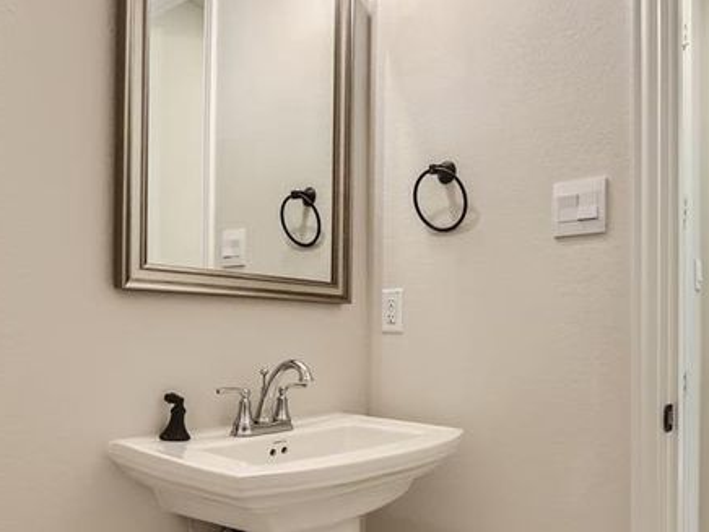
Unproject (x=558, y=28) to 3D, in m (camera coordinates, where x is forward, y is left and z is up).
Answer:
(1.34, -0.47, 0.53)

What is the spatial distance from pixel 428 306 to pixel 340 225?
0.32 m

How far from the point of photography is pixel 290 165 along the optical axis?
5.12ft

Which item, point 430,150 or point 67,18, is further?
point 430,150

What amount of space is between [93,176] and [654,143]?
3.58ft

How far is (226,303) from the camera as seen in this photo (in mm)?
1374

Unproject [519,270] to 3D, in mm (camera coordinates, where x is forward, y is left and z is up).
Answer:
(1342, -395, -15)

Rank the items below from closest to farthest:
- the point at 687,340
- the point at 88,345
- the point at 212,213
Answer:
1. the point at 88,345
2. the point at 212,213
3. the point at 687,340

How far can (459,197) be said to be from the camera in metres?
1.48

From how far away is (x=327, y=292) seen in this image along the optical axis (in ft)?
5.10

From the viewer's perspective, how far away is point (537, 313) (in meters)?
1.30

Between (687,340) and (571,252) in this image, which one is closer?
(571,252)

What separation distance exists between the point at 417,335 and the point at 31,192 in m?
0.88

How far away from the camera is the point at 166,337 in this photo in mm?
1267

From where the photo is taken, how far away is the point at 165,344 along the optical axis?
1.26 meters

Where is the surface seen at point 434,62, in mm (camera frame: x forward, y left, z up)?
(1589, -226, 522)

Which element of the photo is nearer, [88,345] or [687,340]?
[88,345]

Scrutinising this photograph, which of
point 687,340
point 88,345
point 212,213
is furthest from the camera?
point 687,340

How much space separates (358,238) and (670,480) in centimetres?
100

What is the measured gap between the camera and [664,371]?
3.69ft

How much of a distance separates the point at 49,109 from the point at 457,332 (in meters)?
0.94

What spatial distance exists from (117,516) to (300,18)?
123 cm

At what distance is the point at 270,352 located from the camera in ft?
4.73
